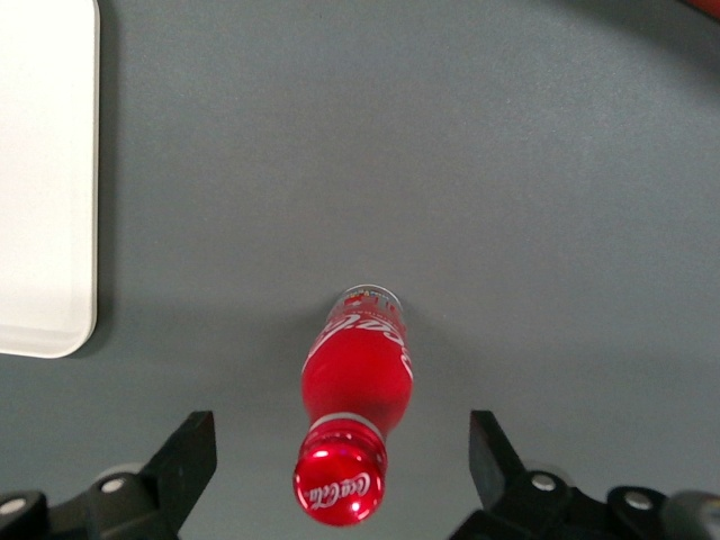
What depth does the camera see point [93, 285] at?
Roughly 302 millimetres.

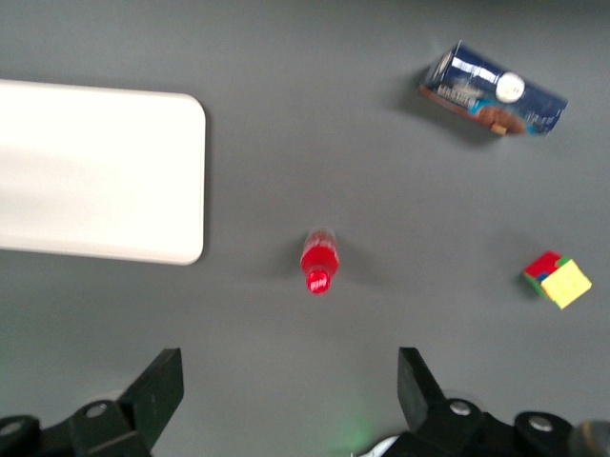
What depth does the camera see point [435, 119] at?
Roughly 560 millimetres.

